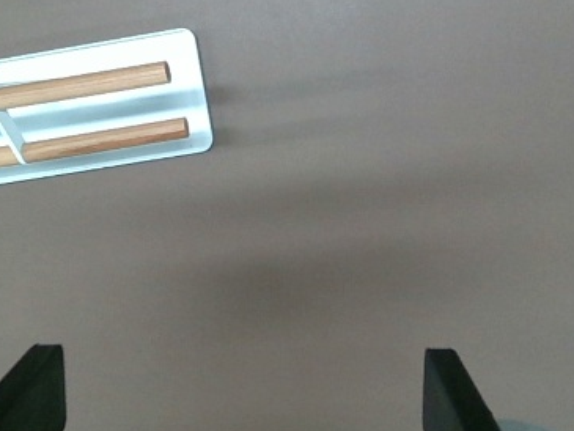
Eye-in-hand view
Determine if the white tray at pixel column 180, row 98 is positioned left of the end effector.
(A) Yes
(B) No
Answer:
(A) Yes
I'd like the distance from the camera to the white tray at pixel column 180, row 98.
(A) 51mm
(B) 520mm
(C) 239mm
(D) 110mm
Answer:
(B) 520mm
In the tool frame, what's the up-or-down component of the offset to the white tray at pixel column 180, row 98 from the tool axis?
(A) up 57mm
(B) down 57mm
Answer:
(A) up 57mm
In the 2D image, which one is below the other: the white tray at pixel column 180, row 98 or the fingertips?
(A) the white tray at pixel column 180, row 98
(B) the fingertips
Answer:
(B) the fingertips
